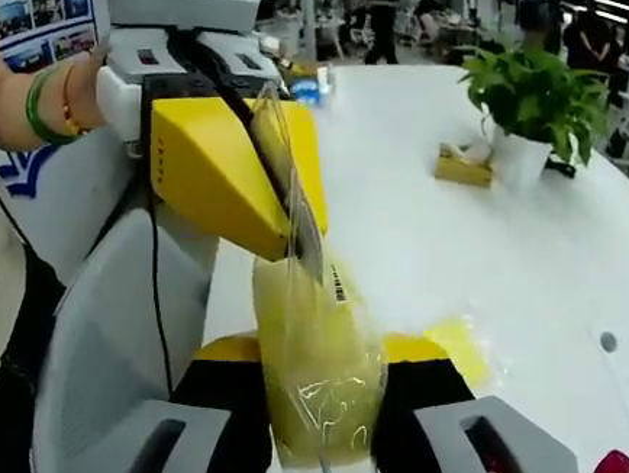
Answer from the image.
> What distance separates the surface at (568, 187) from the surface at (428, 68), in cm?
around 120.6 centimeters
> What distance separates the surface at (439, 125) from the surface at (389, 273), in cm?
around 62.2 centimeters
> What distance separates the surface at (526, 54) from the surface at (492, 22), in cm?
around 515.1 centimeters
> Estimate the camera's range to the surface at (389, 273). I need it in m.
around 0.456 meters
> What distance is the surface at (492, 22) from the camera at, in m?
around 3.565 meters
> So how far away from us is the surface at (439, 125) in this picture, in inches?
around 33.4 inches
